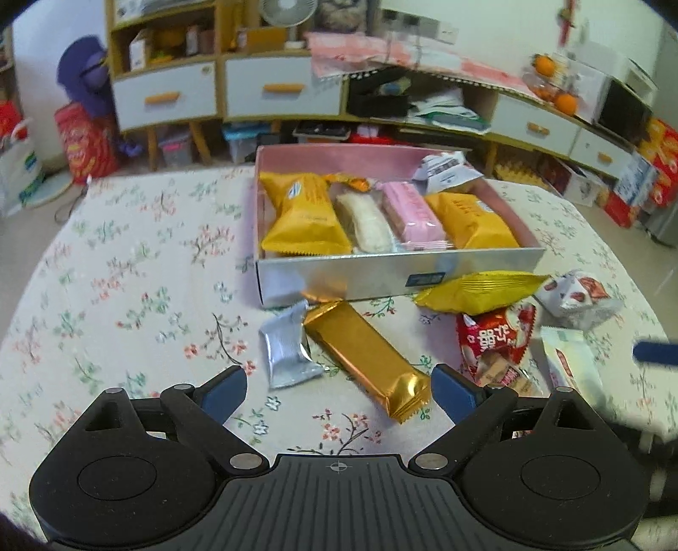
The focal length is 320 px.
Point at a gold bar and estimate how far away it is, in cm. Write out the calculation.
Pixel: (364, 356)
Edge pixels: (350, 375), (386, 339)
Size in pixels = sqrt((386 - 350)^2 + (375 - 339)^2) = 51 px
Physical size ≈ 3.4 cm
Distance = focal length * physical size / size in pixels = 320 * 3.4 / 51 = 21.3 cm
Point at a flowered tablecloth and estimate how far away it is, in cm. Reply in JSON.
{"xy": [127, 263], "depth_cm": 24.9}
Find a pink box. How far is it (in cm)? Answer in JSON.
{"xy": [393, 276], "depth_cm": 22.7}
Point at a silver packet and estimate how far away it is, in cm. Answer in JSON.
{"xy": [284, 352], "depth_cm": 19.3}
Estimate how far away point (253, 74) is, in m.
0.751
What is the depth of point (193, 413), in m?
0.076
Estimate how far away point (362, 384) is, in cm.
19.8
